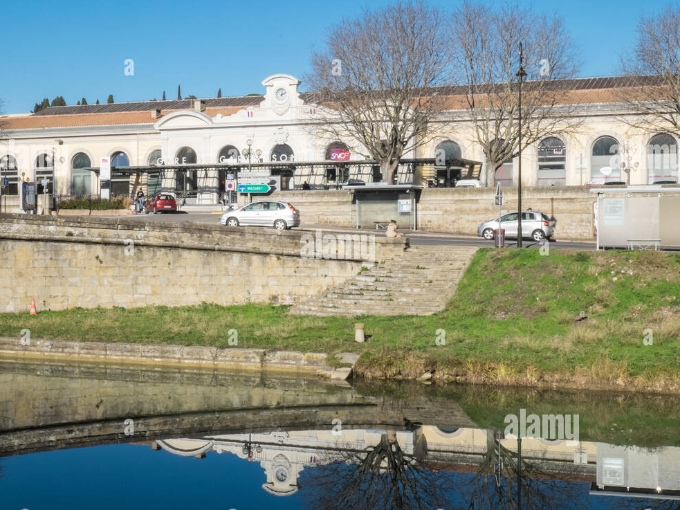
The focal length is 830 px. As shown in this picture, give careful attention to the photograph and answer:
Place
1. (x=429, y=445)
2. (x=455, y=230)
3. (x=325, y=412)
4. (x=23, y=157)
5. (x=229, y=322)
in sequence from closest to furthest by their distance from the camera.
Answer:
(x=429, y=445) → (x=325, y=412) → (x=229, y=322) → (x=455, y=230) → (x=23, y=157)

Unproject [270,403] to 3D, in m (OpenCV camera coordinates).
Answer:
(-1.55, 3.30, 18.31)

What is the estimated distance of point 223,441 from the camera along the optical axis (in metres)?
15.2

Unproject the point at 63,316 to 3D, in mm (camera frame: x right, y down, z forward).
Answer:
(-9464, 2107, 28296)

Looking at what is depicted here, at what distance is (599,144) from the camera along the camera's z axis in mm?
54263

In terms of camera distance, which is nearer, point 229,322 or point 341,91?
point 229,322

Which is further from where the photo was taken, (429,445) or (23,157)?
(23,157)

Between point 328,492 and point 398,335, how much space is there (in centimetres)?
1140

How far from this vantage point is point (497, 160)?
4746 cm

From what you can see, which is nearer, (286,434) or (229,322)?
(286,434)

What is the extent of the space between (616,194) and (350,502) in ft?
68.1

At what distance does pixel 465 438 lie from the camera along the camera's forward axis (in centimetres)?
1515

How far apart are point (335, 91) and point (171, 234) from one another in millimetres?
22263

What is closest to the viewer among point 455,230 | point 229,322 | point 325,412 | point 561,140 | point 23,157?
point 325,412

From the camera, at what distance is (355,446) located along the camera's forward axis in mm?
14708

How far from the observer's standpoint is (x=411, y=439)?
49.7 feet

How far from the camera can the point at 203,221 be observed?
4283cm

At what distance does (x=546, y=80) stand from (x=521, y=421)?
35849 millimetres

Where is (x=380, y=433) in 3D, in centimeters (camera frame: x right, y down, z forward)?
(77, 337, 1557)

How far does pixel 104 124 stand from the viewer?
6387 cm

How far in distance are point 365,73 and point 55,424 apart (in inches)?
1381

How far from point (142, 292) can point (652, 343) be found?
1735cm

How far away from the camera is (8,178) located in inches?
2550
